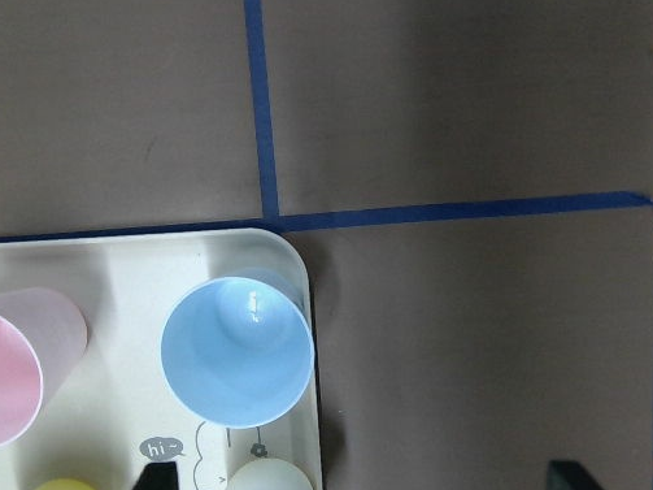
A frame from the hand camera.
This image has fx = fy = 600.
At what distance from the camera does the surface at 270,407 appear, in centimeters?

31.0 cm or so.

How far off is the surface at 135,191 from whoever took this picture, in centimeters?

Roughly 36.6 cm.

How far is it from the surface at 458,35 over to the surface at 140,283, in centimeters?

Best guess: 24.2 cm.

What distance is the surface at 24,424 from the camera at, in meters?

It's 0.303 m away.

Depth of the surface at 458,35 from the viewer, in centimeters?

35.3 cm.

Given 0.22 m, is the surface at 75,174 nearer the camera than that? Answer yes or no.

No

